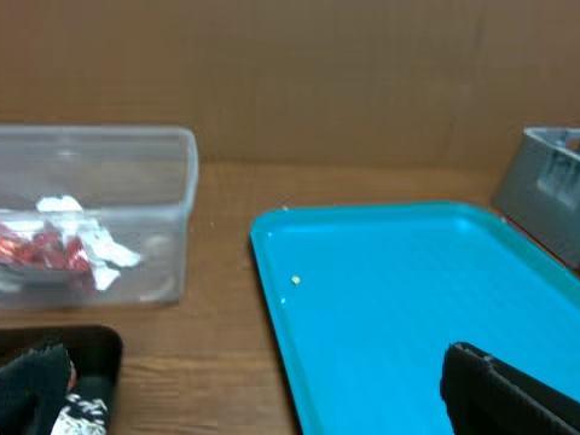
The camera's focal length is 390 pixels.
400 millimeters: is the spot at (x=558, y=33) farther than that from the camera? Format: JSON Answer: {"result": true}
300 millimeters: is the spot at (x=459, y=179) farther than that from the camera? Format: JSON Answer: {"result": true}
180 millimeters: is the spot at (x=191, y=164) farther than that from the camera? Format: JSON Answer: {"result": true}
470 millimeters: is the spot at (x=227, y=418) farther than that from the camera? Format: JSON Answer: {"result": false}
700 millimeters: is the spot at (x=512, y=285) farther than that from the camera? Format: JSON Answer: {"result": false}
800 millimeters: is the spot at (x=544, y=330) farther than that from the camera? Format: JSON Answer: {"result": false}
